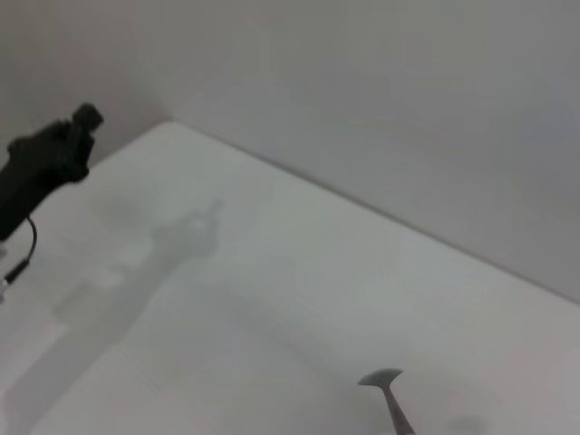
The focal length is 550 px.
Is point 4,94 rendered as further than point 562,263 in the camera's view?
Yes

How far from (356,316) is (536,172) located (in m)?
0.205

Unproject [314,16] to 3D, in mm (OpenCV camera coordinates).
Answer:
(16, -169, 461)

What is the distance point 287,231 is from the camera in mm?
611

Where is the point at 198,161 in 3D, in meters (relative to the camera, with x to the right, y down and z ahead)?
(-0.132, -0.077, 0.743)

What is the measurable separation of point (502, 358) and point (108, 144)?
2.840 ft

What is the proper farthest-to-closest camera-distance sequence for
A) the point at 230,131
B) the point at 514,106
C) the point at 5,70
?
the point at 5,70, the point at 230,131, the point at 514,106

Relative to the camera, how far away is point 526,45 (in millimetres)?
328

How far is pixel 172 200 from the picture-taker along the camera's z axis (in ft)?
2.272

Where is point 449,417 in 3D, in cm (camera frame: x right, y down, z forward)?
(11.9, 15.3, 42.7)

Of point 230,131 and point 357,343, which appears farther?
point 230,131

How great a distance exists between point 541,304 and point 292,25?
328 millimetres

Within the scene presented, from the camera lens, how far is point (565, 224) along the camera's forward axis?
41.5 centimetres

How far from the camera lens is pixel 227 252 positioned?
60.6 centimetres

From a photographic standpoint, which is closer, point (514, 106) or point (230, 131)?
point (514, 106)

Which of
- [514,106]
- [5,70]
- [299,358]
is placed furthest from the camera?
[5,70]

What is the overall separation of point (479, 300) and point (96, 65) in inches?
26.85

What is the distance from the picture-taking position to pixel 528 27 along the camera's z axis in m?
0.319

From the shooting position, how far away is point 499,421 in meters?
0.418

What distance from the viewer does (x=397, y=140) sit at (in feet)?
1.586

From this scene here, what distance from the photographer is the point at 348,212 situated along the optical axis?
61.5 centimetres

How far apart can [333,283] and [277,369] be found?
105 millimetres

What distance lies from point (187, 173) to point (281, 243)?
0.661 ft
